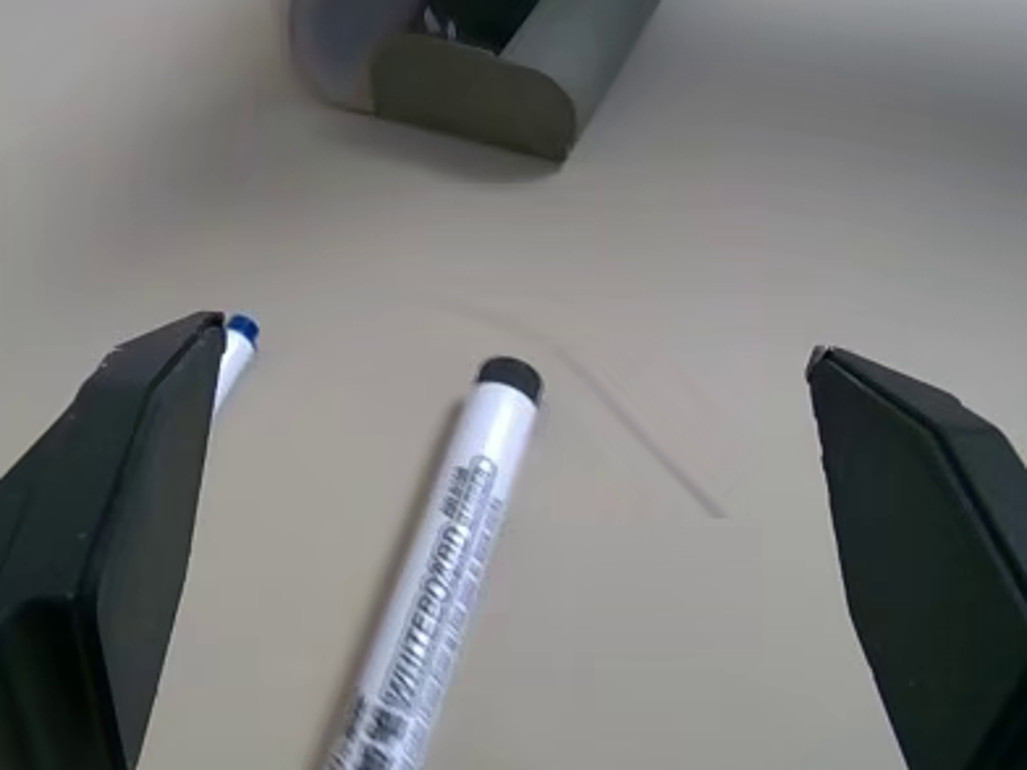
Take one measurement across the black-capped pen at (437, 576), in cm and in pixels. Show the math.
True size ≈ 1.5 cm
Endpoints: (401, 563), (477, 591)
Size in pixels = √((477 − 401)² + (591 − 563)²) = 81 px
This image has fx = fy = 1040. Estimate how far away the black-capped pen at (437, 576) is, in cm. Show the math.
Distance = focal length × true size / size in pixels = 1040 × 1.5 / 81 = 19.3 cm
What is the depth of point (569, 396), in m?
0.229
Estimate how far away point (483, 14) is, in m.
0.286
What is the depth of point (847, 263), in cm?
24.9
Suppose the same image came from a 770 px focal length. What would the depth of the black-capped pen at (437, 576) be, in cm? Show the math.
Distance = focal length × true size / size in pixels = 770 × 1.5 / 81 = 14.3 cm
